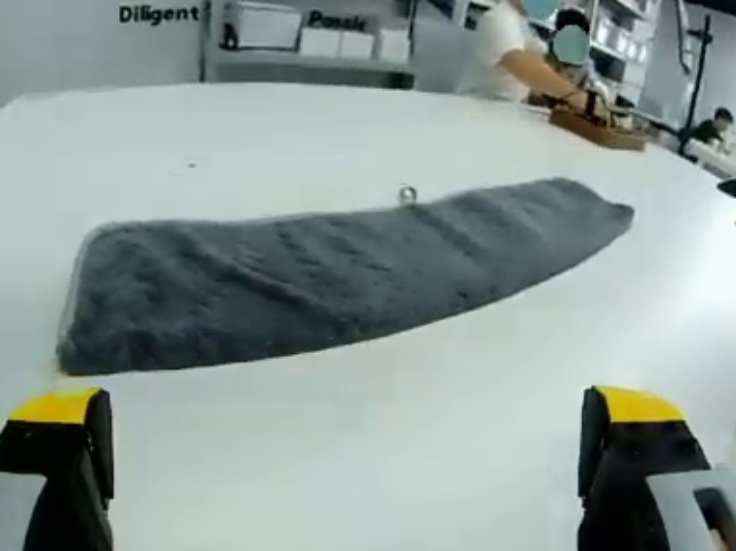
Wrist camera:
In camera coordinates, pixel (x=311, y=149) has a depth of 59.5 cm.
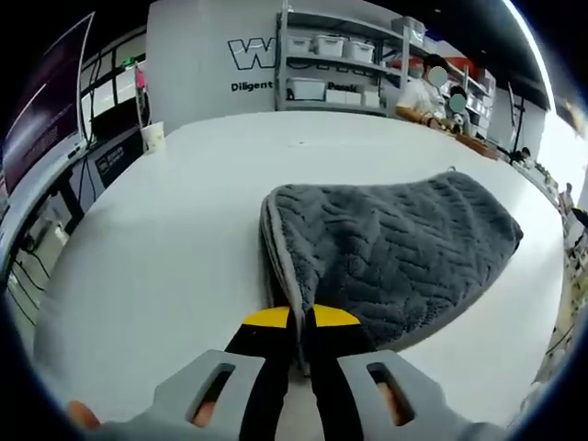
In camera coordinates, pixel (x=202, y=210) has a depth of 22.2 cm.
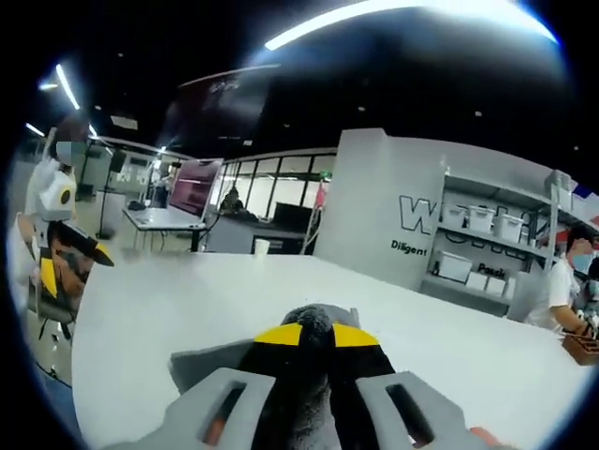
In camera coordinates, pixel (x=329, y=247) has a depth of 300.2 cm.
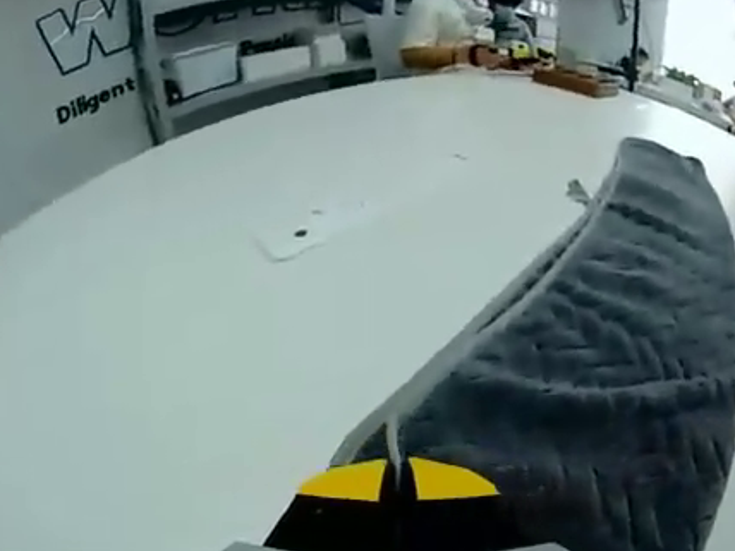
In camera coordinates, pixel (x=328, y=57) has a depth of 217.8 cm.
